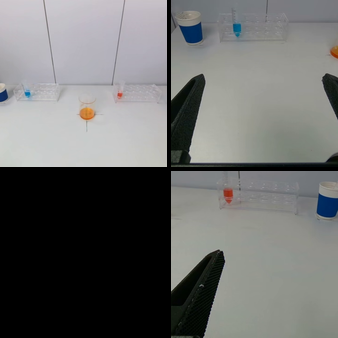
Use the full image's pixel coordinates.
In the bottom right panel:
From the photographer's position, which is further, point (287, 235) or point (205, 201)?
point (205, 201)

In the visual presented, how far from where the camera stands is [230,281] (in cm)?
29.6

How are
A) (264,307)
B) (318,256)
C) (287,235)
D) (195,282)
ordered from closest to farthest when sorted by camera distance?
(195,282) < (264,307) < (318,256) < (287,235)

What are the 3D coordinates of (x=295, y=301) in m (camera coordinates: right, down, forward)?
(0.064, 0.074, 0.257)

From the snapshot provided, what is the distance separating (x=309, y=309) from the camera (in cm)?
24.7

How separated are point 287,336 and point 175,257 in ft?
0.84

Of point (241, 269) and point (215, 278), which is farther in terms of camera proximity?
point (241, 269)

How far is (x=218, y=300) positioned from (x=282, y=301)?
0.10 m

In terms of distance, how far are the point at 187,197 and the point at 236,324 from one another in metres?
0.52

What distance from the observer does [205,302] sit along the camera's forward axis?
0.10m

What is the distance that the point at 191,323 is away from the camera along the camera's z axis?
0.08 metres

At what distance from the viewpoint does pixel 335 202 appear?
0.45 meters

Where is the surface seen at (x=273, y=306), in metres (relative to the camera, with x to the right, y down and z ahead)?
(0.029, 0.078, 0.253)

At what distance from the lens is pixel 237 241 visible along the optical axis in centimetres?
39.4

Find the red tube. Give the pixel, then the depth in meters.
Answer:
[227, 192], 0.524 meters

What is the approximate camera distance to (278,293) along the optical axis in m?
0.27

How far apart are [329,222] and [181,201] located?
1.546ft

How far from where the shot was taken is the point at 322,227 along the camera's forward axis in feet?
1.48
